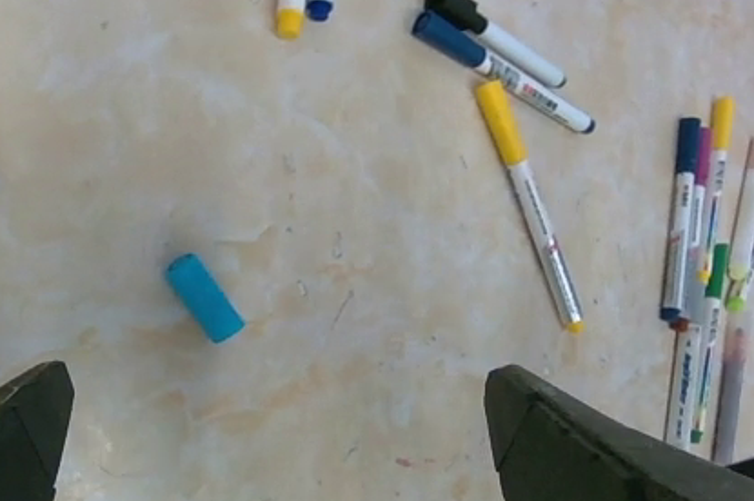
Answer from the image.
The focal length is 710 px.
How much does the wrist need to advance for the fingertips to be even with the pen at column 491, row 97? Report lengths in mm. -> 205 millimeters
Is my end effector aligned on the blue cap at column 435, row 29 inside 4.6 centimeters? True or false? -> False
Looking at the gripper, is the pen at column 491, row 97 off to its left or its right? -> Right
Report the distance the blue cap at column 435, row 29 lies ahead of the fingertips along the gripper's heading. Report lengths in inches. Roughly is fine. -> 8 inches
